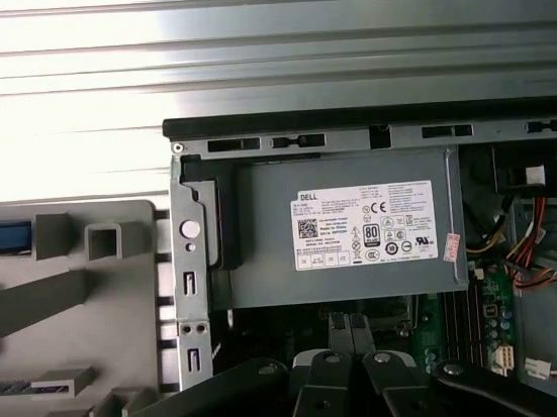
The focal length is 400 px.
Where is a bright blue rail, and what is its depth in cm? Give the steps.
Pixel: (13, 235)
Edges: (16, 221), (16, 254)
Size in the image = 254 - 221 = 33 px
Physical size ~ 2.6 cm
Distance from the camera = focal length * physical size / size in the image = 400 * 2.6 / 33 = 31.5 cm
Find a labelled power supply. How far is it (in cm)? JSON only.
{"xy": [345, 231], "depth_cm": 21.6}
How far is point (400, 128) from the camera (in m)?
0.209
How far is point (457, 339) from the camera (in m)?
0.350
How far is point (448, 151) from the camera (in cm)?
21.9
